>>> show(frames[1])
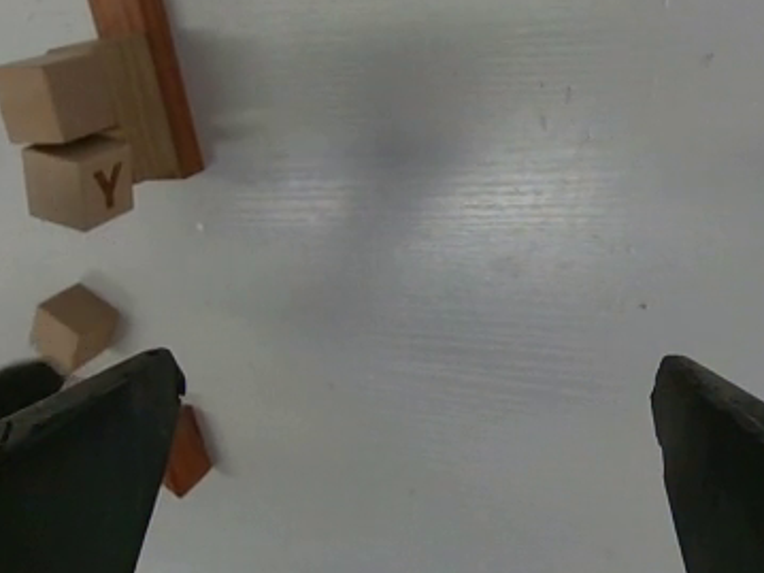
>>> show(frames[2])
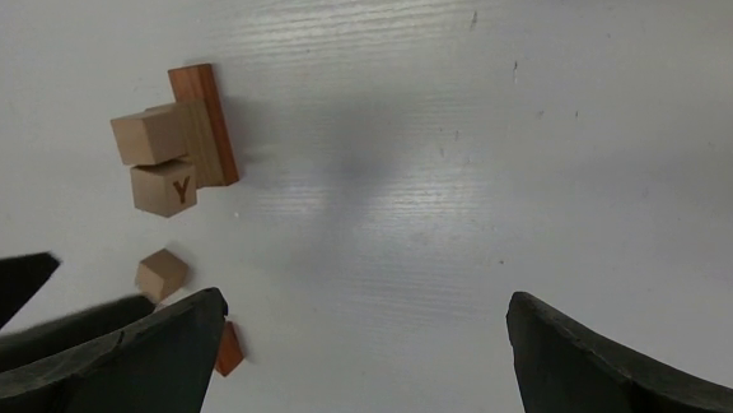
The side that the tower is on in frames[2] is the left.
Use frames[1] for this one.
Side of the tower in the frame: left.
